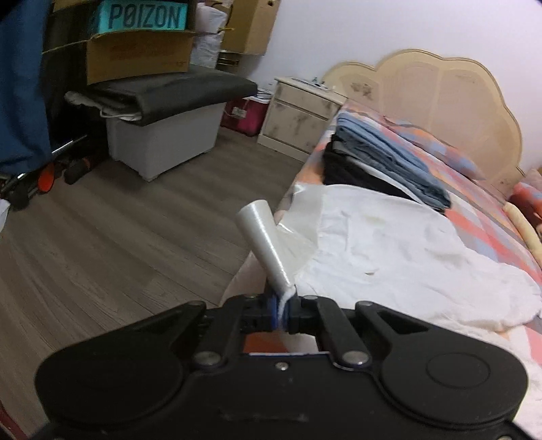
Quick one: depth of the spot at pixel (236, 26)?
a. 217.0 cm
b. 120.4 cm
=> b
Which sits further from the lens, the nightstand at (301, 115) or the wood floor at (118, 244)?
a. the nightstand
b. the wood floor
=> a
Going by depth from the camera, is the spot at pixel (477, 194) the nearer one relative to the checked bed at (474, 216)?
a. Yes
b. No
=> b
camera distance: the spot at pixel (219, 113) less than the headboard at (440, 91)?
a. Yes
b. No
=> a
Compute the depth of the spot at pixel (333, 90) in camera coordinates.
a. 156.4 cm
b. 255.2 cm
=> a
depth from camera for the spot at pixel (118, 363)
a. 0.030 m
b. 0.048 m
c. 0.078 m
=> b
